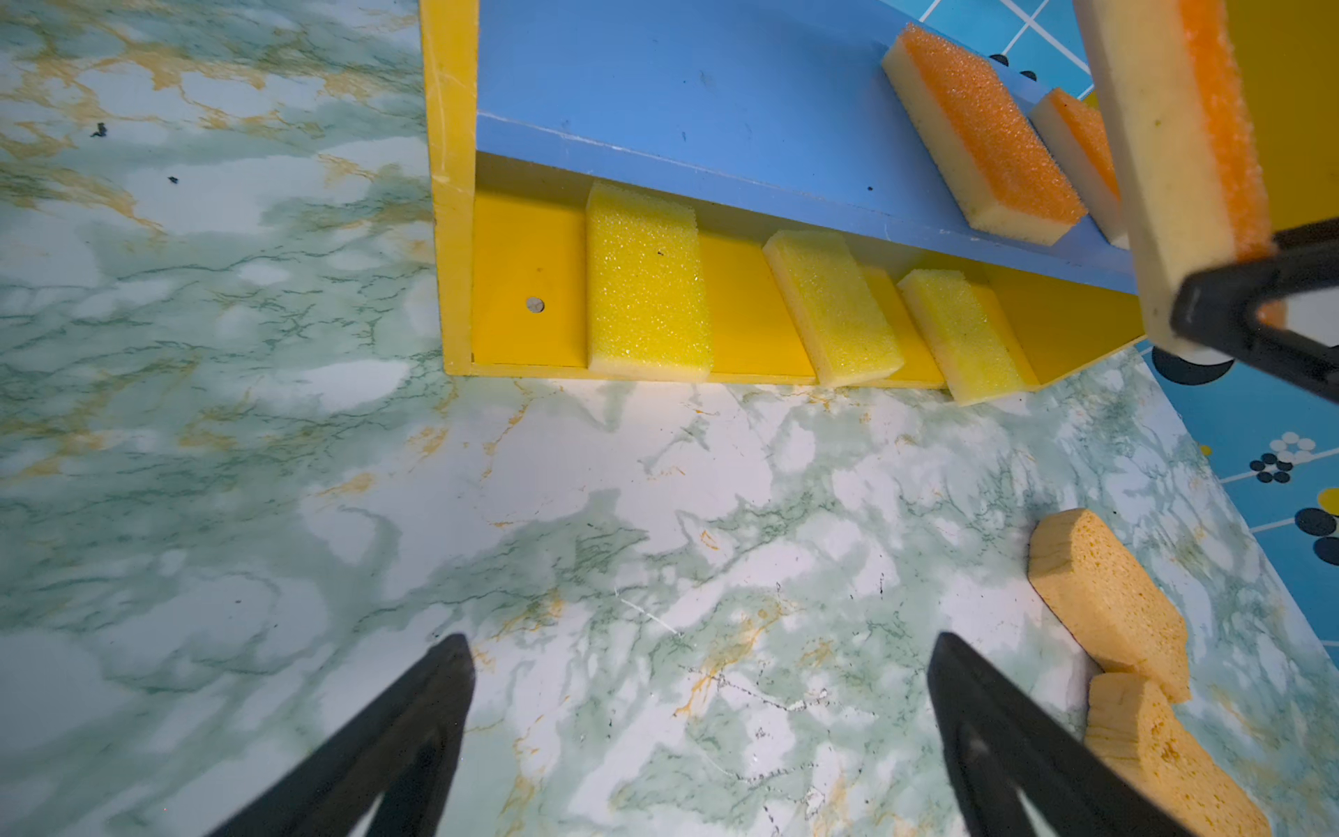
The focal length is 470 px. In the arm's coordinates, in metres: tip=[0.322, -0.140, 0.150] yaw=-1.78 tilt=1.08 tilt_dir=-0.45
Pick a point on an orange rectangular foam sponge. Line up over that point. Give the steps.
Orange rectangular foam sponge: pixel (1071, 129)
Spot straight below the gripper: (560, 681)
Error right in the image: about 0.267 m
Error up in the image: about 0.305 m
Image right, in the arm's axes = (cos(yaw), sin(yaw)) = (cos(-1.78), sin(-1.78)) = (-0.208, -0.978)
Image up, in the arm's axes = (-sin(yaw), cos(yaw)) = (0.978, -0.208)
Move = error right * image right + error up * image up = 0.267 * (-0.208, -0.978) + 0.305 * (0.978, -0.208) = (0.243, -0.325) m
New position = tip + move = (0.322, -0.140) + (0.243, -0.325) = (0.565, -0.465) m
Length of the move = sqrt(0.243^2 + (-0.325)^2) = 0.406 m
Lined up already (within 0.02 m)? 0.406 >= 0.02, so no
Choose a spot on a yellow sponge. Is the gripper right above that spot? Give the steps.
Yellow sponge: pixel (648, 321)
Spot straight below the gripper: (560, 681)
Error right in the image: about 0.017 m
Error up in the image: about 0.164 m
Image right, in the arm's axes = (cos(yaw), sin(yaw)) = (cos(-1.78), sin(-1.78)) = (-0.208, -0.978)
Image up, in the arm's axes = (-sin(yaw), cos(yaw)) = (0.978, -0.208)
Move = error right * image right + error up * image up = 0.017 * (-0.208, -0.978) + 0.164 * (0.978, -0.208) = (0.157, -0.051) m
New position = tip + move = (0.322, -0.140) + (0.157, -0.051) = (0.479, -0.191) m
Length of the move = sqrt(0.157^2 + (-0.051)^2) = 0.165 m
Lined up (within 0.02 m)? 0.165 >= 0.02, so no
